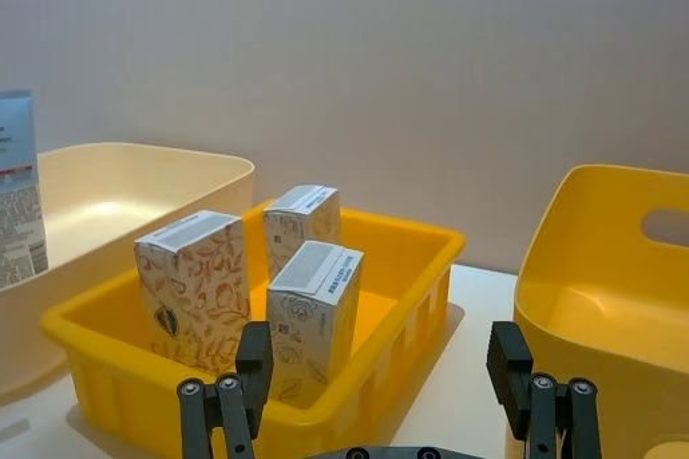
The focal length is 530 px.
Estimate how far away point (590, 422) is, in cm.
13.6
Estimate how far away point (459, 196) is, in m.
0.51
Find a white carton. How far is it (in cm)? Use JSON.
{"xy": [191, 261], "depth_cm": 30.6}
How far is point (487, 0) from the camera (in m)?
0.43
